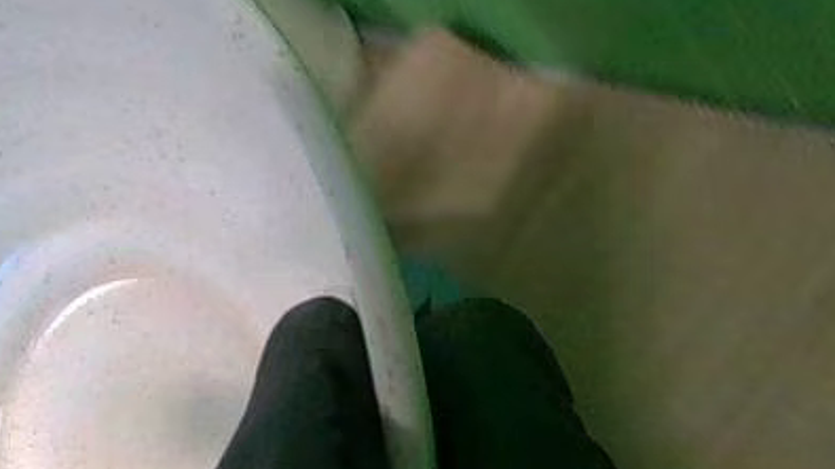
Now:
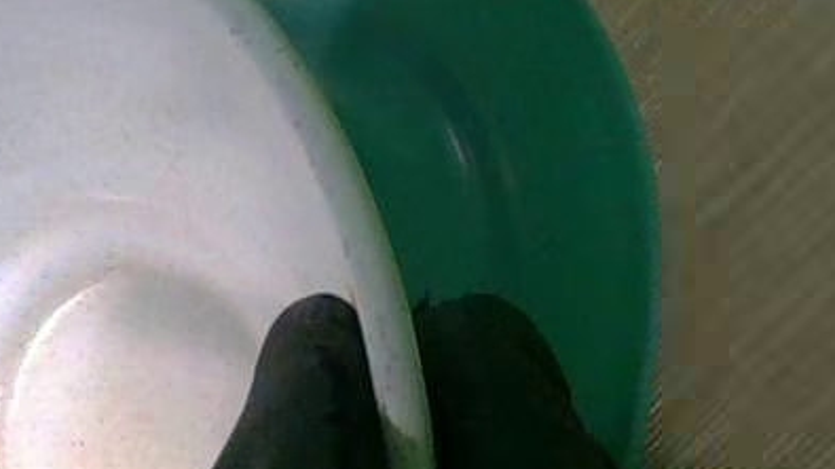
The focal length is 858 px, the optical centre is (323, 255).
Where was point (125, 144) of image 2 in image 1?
moved
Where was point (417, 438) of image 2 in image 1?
on the gripper
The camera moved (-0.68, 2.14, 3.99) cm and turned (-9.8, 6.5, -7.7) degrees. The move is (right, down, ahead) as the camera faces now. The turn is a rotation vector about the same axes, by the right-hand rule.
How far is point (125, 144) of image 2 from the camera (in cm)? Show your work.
Match in image 1: it moved, so can't triangulate
Estimated depth ≈ 13.2 cm
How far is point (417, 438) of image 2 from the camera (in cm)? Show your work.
Match in image 1: it moves with the camera, so can't triangulate
Estimated depth ≈ 6.8 cm
